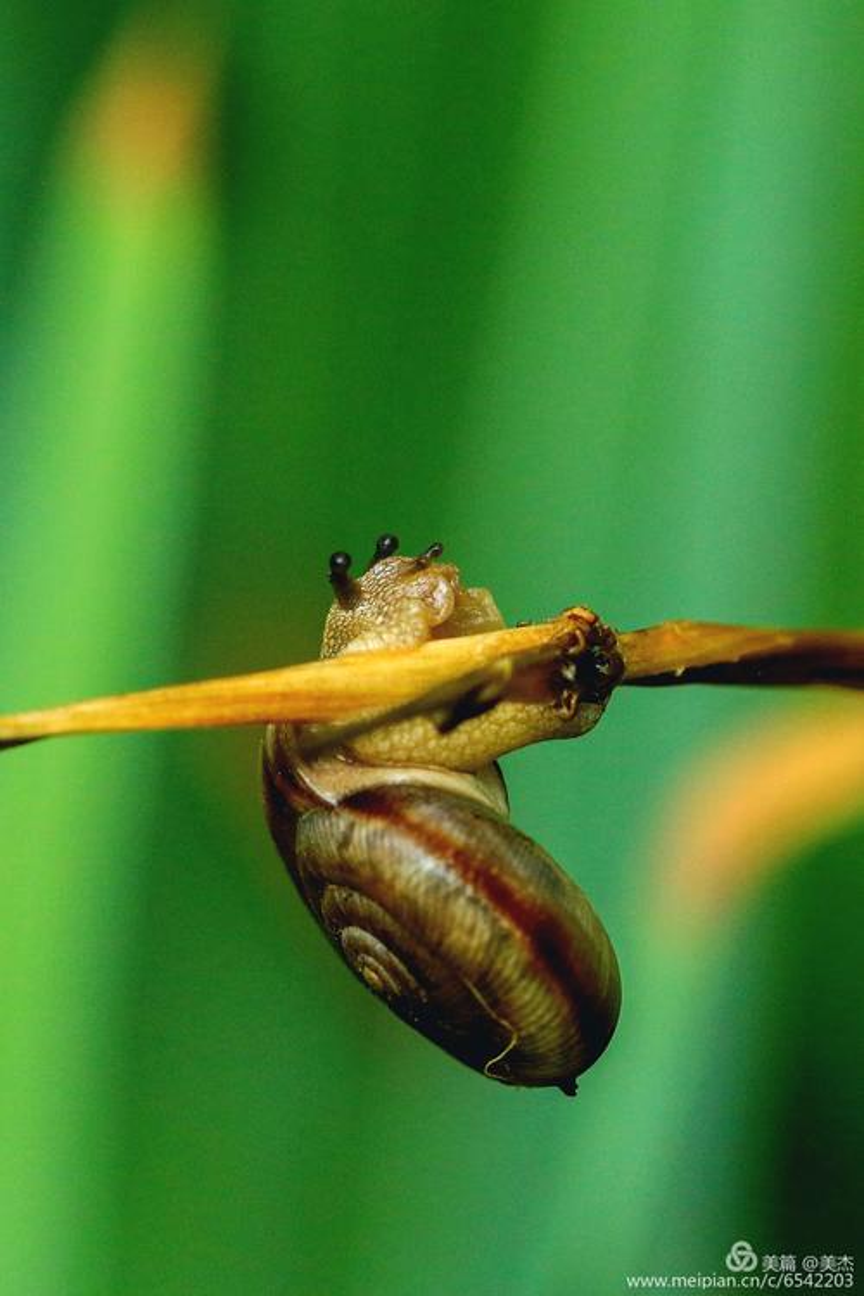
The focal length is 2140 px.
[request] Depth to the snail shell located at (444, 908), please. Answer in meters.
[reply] Roughly 0.078m from the viewpoint.
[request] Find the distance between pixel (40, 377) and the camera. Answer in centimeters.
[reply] Close to 8.9cm.
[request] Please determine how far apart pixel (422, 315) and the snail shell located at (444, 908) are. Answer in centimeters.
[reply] 3.4cm or so.
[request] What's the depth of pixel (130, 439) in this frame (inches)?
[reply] 3.4in, roughly.
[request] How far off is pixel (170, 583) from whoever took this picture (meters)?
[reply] It's roughly 0.090m from the lens.
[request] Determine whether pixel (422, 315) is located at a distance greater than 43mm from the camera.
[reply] yes
